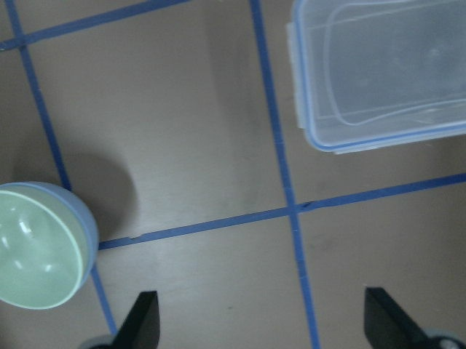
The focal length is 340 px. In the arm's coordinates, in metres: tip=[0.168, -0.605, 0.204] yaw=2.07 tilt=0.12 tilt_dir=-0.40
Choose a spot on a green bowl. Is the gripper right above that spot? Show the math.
Green bowl: at (44, 249)
Where the gripper would land: (263, 190)
Gap right in the image ~ -0.253 m
Gap up in the image ~ -0.065 m
Image right, in the arm's axes = (cos(yaw), sin(yaw)) = (cos(2.07), sin(2.07)) = (-0.479, 0.878)
Image up, in the arm's axes = (-sin(yaw), cos(yaw)) = (-0.878, -0.479)
Move = gap right * image right + gap up * image up = -0.253 * (-0.479, 0.878) + (-0.065) * (-0.878, -0.479) = (0.178, -0.191) m
New position = tip + move = (0.168, -0.605) + (0.178, -0.191) = (0.346, -0.796) m
Distance to move = sqrt(0.178**2 + (-0.191)**2) = 0.261 m
Lined up (within 0.02 m)? 0.261 >= 0.02, so no
